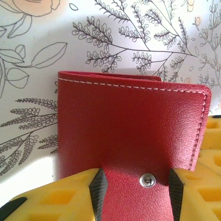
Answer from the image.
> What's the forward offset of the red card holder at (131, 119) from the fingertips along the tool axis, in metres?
about 0.005 metres
